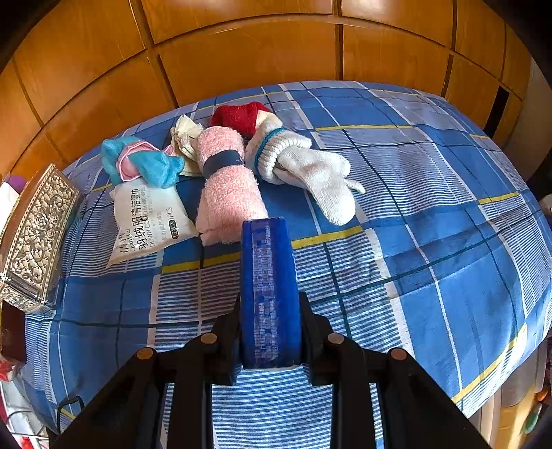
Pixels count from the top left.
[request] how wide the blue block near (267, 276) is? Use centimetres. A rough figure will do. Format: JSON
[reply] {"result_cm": 3}
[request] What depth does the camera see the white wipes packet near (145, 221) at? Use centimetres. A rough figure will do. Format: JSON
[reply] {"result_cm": 15}
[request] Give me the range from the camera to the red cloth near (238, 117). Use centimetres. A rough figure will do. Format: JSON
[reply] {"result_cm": 22}
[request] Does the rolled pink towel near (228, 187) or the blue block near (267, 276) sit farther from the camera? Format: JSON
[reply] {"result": "rolled pink towel"}
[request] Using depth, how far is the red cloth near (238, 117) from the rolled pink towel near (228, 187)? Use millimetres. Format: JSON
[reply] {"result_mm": 134}
